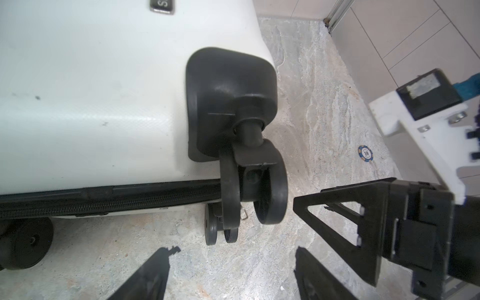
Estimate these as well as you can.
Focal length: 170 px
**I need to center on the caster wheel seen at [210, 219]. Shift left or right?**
left

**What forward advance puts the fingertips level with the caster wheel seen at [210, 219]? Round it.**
roughly 12cm

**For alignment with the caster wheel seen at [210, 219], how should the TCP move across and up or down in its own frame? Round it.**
left by 3cm and down by 10cm

